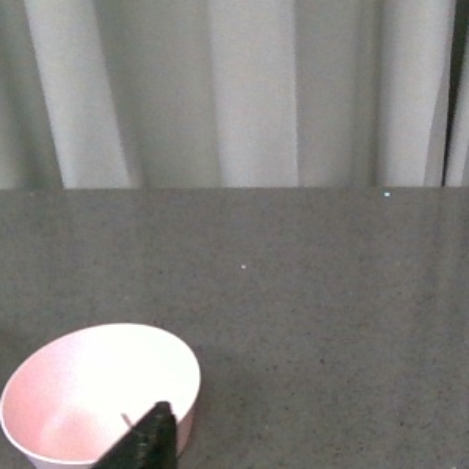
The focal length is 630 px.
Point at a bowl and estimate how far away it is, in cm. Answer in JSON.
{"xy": [71, 400], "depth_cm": 42.4}
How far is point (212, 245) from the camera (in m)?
0.619
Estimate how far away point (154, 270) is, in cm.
57.8
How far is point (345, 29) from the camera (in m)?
0.633
